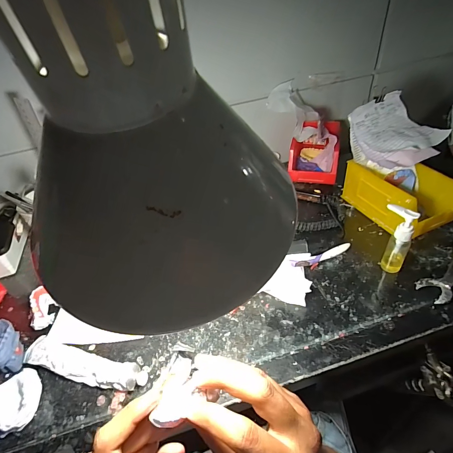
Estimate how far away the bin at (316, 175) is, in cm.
67.2
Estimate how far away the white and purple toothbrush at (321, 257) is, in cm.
49.7
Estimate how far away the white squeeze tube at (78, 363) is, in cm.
39.1
